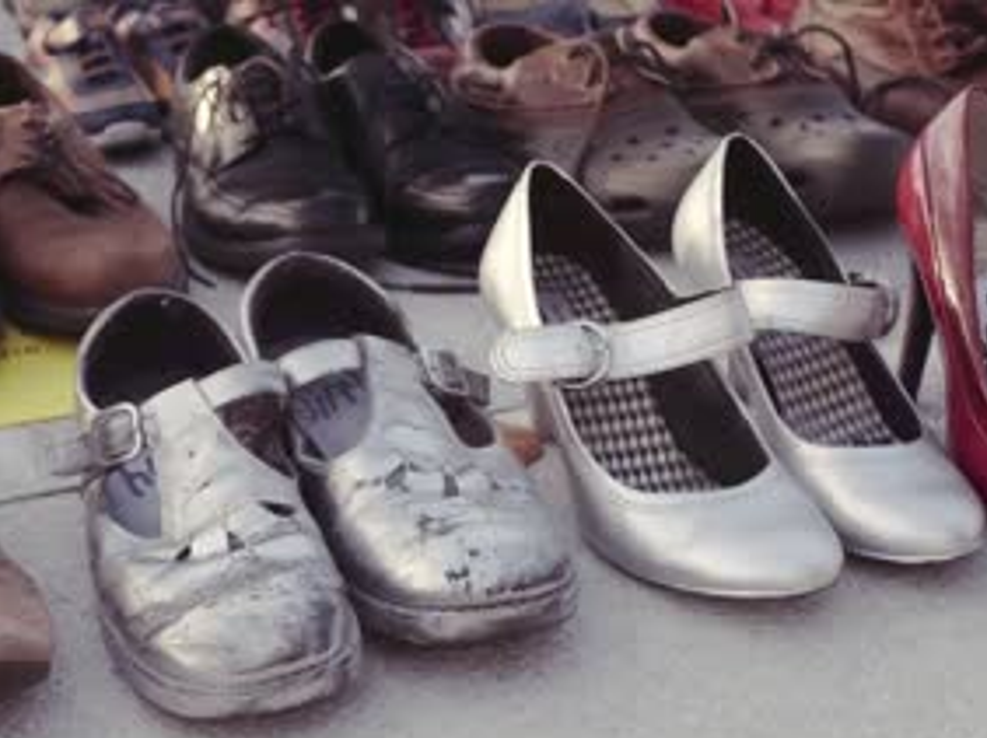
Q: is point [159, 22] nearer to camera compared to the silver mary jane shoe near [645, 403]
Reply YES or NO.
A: NO
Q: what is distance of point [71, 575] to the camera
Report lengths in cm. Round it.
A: About 104 centimetres
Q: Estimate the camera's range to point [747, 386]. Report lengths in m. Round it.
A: About 1.06 metres
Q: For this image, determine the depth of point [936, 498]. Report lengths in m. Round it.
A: About 1.01 metres
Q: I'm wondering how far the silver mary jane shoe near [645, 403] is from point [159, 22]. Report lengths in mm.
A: About 480 millimetres
